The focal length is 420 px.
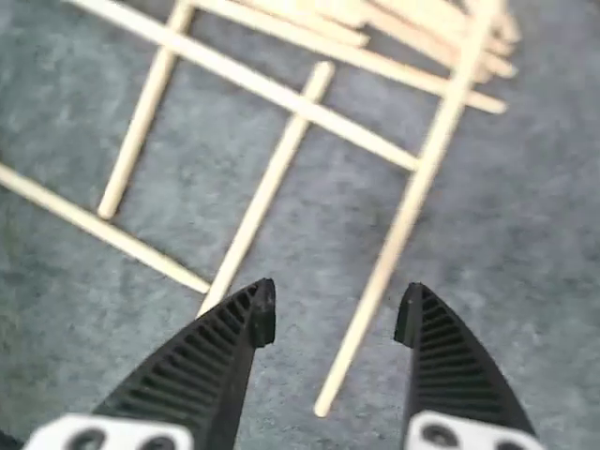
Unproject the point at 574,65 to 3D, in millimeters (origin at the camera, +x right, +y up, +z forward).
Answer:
(92, 56, 147)

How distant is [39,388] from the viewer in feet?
0.59

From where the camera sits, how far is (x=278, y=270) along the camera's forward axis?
16.5cm

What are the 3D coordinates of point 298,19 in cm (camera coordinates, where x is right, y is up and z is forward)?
(-0.3, 6.8, 14.0)

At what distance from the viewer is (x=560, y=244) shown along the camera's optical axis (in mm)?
161

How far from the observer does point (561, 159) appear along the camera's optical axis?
15.4 cm

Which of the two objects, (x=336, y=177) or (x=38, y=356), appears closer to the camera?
(x=336, y=177)

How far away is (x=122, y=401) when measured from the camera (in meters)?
0.08

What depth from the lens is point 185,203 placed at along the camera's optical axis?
0.16 m

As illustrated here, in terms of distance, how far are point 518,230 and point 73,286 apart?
0.17 metres

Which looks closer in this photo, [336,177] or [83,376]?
[336,177]

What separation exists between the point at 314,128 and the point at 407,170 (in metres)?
0.04

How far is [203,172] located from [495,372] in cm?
11.6

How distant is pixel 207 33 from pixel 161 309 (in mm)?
106

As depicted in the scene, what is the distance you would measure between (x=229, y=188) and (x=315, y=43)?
6.0 centimetres

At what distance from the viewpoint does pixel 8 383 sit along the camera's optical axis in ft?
0.59

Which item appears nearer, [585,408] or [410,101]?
[410,101]

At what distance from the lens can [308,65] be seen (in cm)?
14.9

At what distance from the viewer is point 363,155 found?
155mm

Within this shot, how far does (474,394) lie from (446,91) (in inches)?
3.98

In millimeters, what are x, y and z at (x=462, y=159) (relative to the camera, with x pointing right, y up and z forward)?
(56, 24, 154)
